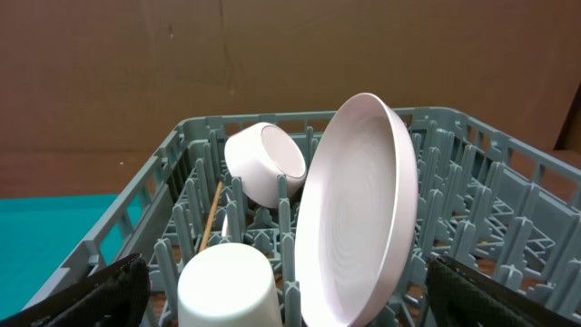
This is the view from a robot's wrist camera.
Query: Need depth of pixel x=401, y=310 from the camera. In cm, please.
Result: 26.8 centimeters.
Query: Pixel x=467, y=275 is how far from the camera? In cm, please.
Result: 7.6 centimeters.
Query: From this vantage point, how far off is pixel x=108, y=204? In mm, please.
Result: 452 millimeters.
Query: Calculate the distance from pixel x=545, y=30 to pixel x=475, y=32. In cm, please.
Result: 12.2 centimeters.
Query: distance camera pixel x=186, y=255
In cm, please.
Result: 31.2 centimeters.
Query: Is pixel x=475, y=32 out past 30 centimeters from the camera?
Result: Yes.
